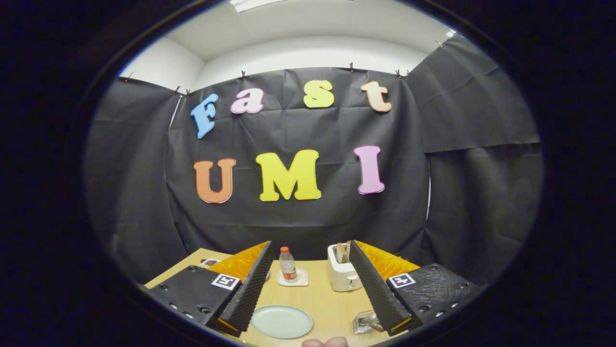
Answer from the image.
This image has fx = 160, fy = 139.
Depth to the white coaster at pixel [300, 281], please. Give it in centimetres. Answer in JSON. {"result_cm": 51.9}
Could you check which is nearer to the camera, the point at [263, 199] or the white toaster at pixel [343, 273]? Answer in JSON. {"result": "white toaster at pixel [343, 273]"}
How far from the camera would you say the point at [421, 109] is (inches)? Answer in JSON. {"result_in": 30.2}
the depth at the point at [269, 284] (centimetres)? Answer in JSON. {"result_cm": 49.0}
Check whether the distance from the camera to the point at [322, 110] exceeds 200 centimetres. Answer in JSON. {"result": false}
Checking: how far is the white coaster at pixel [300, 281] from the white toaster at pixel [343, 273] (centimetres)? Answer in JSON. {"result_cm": 25.1}
